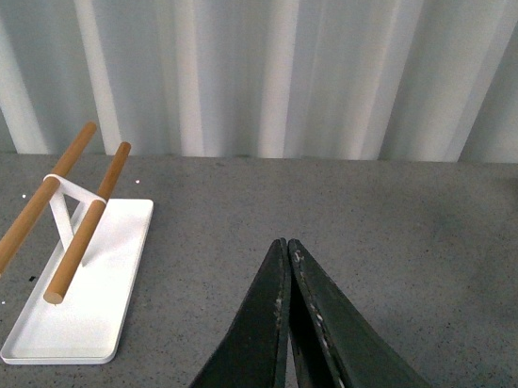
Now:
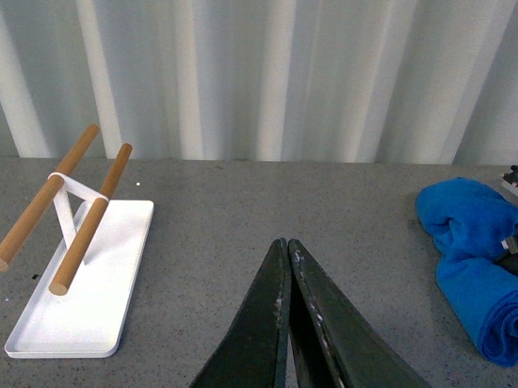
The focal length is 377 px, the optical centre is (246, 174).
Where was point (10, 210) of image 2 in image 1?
[8, 209]
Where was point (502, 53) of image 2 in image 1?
[512, 48]
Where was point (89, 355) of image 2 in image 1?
[87, 361]
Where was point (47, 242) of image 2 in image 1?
[44, 242]
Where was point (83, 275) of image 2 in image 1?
[81, 278]
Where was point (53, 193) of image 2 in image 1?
[48, 195]
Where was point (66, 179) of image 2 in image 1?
[62, 181]
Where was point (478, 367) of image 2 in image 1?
[485, 375]
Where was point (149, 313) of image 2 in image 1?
[148, 317]
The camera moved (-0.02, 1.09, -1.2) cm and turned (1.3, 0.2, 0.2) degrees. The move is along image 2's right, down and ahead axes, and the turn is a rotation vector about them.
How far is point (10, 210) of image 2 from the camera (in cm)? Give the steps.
Match in image 1: (8, 209)
Lens distortion: small
Without the rotation = (8, 209) rotated by (-1.3, -0.2, -0.2) degrees = (6, 219)
Shift in y = 219 - 210 = 9 px, too small to triangulate
Depth ≈ 54.9 cm
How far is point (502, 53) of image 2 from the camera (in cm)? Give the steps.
Match in image 1: (512, 48)
Lens distortion: small
Without the rotation = (512, 48) rotated by (-1.3, -0.2, -0.2) degrees = (508, 57)
Shift in x = 508 - 502 = 6 px, too small to triangulate
Depth ≈ 61.5 cm
